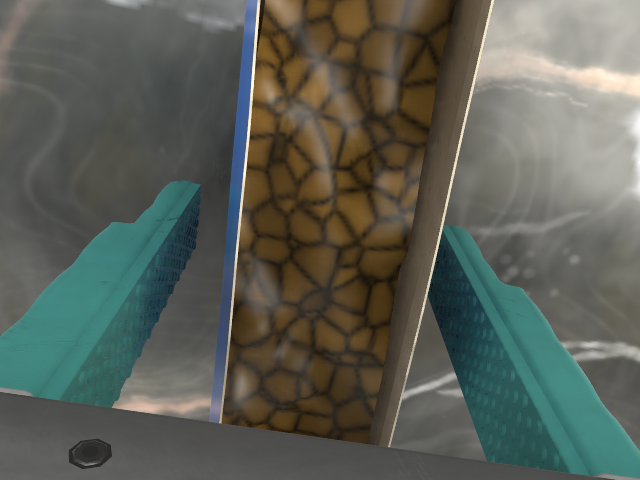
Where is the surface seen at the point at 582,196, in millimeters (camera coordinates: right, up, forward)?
(106, 18, 238)

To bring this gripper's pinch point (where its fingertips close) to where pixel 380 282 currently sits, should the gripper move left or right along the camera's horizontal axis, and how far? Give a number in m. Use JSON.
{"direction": "right", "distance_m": 0.020}

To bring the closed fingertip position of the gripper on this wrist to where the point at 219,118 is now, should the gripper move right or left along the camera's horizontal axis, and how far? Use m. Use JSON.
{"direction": "left", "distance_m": 0.037}

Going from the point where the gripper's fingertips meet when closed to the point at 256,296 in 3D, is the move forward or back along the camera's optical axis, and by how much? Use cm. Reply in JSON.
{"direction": "back", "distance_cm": 2.6}

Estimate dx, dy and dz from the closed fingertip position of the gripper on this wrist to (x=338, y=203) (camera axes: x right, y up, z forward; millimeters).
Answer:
(7, 9, -38)

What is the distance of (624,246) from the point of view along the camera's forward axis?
0.246 m

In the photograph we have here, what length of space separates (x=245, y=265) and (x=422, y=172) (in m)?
0.061

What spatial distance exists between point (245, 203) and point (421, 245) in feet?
0.178

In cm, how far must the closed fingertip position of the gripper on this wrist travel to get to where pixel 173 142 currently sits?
7.0

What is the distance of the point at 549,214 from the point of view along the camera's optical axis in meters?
0.241

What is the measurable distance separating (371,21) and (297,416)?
125 millimetres

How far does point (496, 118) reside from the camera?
226 millimetres

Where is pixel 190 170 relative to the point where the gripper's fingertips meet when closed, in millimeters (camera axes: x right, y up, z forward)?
(-50, 26, 27)

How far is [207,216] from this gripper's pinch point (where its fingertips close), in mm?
57

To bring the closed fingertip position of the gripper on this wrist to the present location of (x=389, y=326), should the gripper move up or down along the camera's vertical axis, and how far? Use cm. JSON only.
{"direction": "down", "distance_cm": 2.9}

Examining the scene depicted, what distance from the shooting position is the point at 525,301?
15.6 cm

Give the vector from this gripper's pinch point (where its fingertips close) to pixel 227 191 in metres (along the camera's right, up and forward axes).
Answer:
(-0.036, 0.018, 0.030)

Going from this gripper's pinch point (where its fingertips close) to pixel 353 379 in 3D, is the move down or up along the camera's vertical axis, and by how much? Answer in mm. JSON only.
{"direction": "down", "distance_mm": 47}

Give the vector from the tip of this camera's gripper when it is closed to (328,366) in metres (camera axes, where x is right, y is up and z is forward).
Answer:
(0.004, -0.042, -0.017)

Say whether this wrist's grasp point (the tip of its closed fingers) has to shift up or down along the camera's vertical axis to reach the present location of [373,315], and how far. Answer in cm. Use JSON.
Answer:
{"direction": "down", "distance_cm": 2.5}
